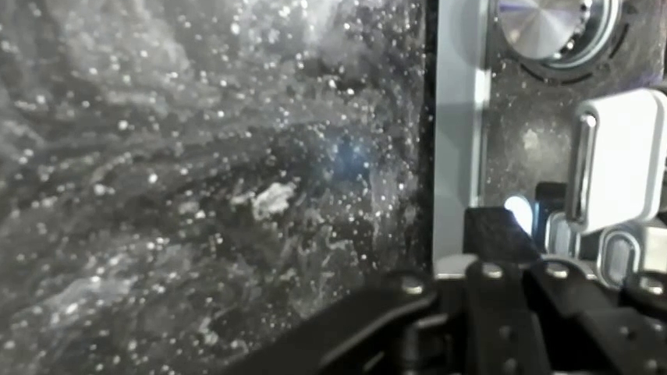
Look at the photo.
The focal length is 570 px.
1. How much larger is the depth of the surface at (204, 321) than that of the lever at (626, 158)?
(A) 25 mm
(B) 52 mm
B
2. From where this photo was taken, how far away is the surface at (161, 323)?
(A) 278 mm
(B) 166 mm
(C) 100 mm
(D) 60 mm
B
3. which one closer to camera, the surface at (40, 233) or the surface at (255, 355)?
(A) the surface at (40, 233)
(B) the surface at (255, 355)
B
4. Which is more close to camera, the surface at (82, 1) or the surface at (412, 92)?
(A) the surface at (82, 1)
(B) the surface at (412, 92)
A
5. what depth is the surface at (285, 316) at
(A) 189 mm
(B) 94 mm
A
